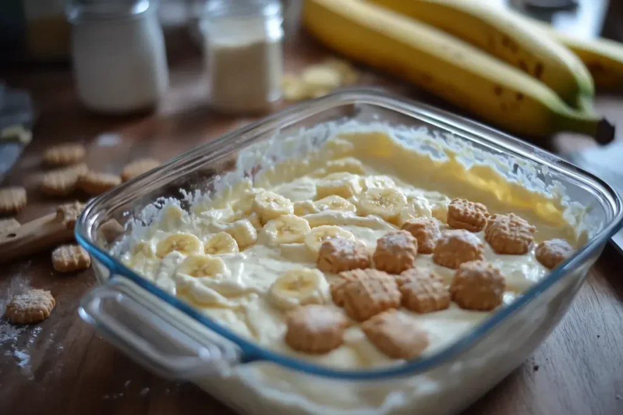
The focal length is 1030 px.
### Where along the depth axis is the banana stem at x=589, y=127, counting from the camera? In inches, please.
about 28.5 inches

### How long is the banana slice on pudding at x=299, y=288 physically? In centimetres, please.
about 3.2 centimetres

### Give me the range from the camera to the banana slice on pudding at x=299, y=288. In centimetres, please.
about 54.4 centimetres

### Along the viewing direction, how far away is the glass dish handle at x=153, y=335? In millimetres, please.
about 496 millimetres

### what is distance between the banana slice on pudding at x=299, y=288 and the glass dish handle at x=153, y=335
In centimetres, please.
about 8.6 centimetres

